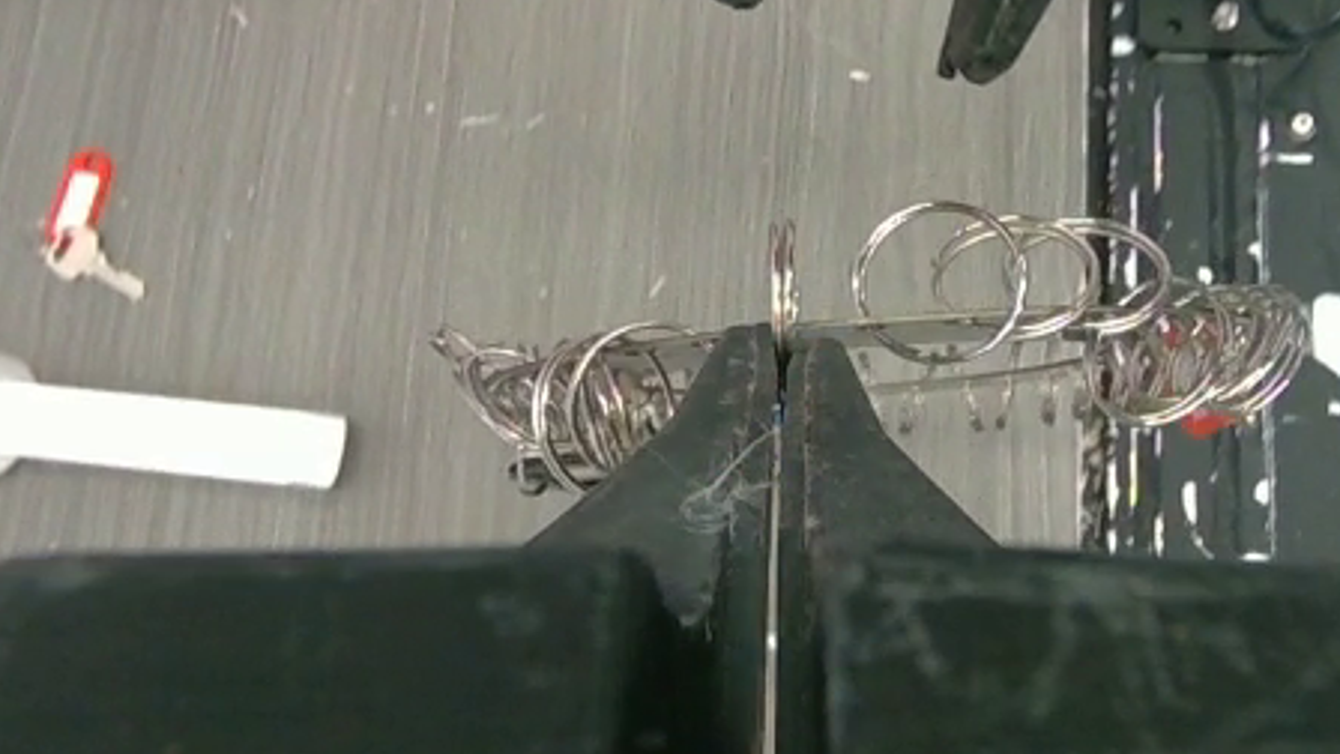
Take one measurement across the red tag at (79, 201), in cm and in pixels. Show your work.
Real size ≈ 4.1 cm
Endpoints: (67, 233), (100, 150)
Size in pixels = √((100 − 67)² + (233 − 150)²) = 89 px
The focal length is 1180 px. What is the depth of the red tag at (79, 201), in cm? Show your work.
Depth = focal length × real size / size in pixels = 1180 × 4.1 / 89 = 54.4 cm
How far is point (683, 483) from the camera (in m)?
0.094
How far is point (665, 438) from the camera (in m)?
0.105
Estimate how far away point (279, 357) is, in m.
0.511
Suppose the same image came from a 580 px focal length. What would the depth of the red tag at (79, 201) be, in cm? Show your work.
Depth = focal length × real size / size in pixels = 580 × 4.1 / 89 = 26.7 cm
